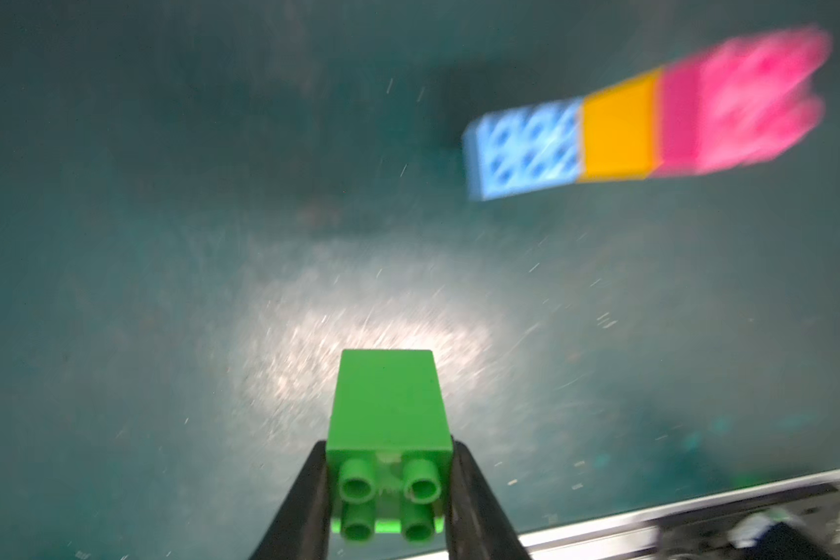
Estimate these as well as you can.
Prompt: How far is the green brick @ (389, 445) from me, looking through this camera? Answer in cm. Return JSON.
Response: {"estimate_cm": 8.4}

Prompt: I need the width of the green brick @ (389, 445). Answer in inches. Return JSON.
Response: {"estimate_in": 1.3}

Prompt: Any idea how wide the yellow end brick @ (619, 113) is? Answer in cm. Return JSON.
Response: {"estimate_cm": 3.2}

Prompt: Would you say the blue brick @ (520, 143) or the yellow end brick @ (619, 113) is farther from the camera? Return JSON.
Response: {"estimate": "blue brick"}

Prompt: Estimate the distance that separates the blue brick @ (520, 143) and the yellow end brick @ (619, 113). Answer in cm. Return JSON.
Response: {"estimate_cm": 3.7}

